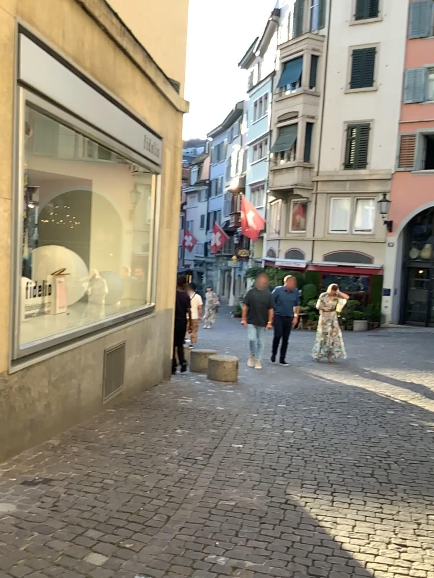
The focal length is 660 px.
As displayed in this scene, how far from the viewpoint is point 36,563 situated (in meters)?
3.04

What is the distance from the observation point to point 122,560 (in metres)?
3.20

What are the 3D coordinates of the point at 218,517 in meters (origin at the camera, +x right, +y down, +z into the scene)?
(0.01, 1.39, 3.96)

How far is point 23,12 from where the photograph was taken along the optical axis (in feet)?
15.0

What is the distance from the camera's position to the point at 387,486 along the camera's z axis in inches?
189

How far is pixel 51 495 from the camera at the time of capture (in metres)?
4.00

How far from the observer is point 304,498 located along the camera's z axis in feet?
14.5

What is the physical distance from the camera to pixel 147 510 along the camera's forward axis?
3943mm

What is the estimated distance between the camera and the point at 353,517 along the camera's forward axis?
412 centimetres

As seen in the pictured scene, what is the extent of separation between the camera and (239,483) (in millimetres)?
4663
